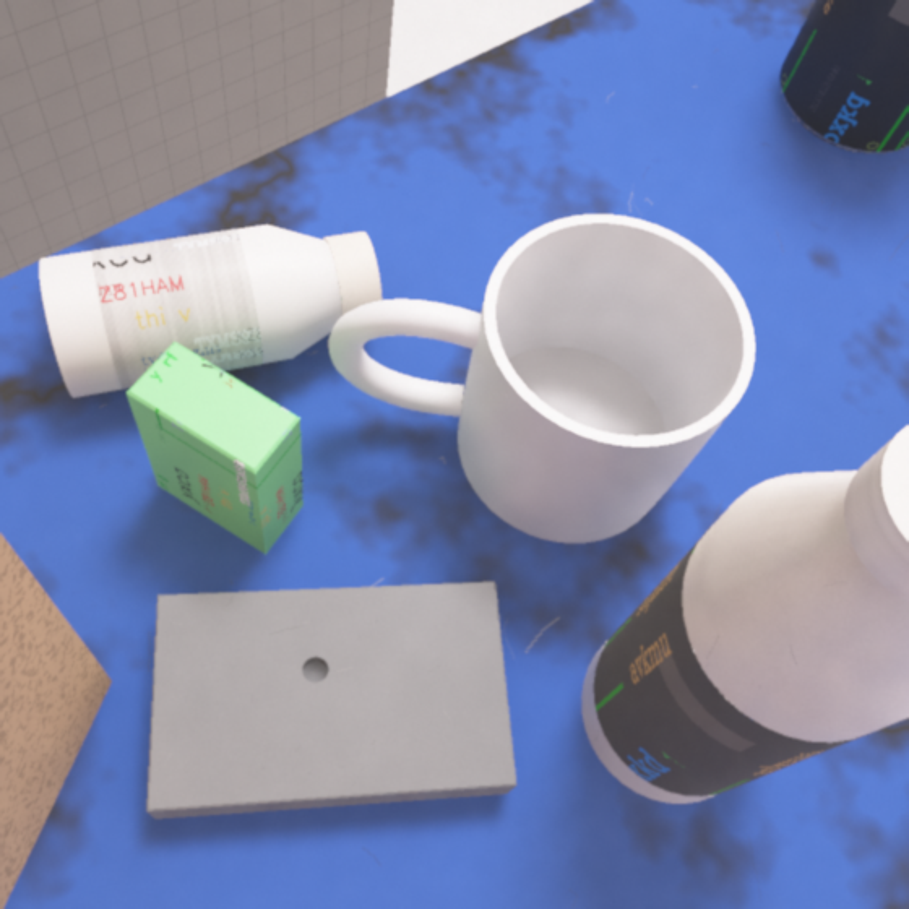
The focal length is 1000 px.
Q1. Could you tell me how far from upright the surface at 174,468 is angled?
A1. ~0°

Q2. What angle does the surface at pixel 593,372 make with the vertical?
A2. ~90°

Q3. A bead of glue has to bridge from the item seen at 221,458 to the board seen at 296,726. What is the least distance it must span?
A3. ~0.017 m

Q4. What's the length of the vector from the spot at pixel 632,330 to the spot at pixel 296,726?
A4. ~0.163 m

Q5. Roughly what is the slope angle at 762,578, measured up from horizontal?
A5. ~66°

